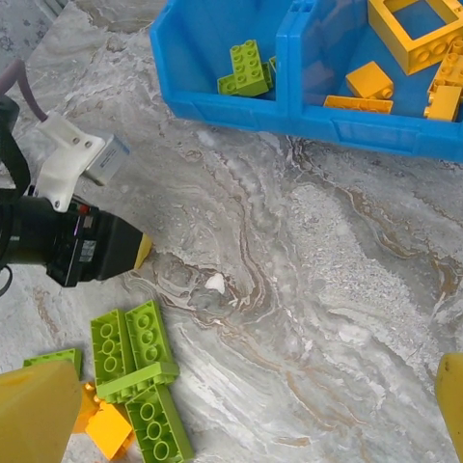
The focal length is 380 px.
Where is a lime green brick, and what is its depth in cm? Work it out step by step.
Location: (162, 439)
Edges: (136, 437), (180, 419)
Span in pixels = √((180 − 136)² + (437 − 419)²) = 48 px
Physical span ≈ 3.7 cm
Distance from the camera = focal length × physical span / span in pixels = 380 × 3.7 / 48 = 29.3 cm
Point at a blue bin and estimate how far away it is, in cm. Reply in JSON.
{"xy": [321, 39], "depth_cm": 33.3}
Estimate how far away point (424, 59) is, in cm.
36.7
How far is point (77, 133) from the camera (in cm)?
29.9
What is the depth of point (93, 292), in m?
0.402
